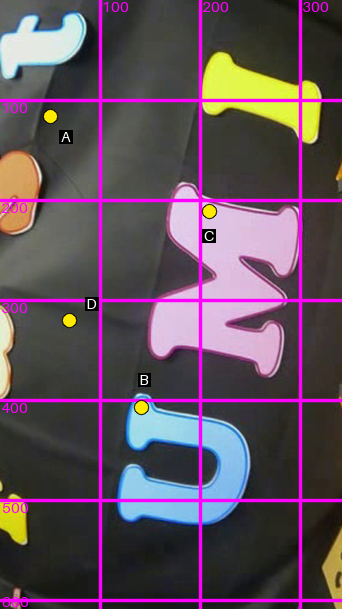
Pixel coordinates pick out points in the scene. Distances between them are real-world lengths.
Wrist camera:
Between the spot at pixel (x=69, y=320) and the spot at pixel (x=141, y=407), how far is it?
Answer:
9.7 inches.
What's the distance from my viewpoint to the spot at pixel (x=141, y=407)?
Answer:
30.9 inches.
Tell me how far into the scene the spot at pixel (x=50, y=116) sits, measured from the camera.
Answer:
28.3 inches.
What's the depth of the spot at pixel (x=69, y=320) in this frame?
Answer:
30.2 inches.
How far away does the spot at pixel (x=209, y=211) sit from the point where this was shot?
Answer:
28.4 inches.
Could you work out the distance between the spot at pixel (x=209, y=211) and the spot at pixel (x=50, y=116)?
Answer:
17.3 inches.
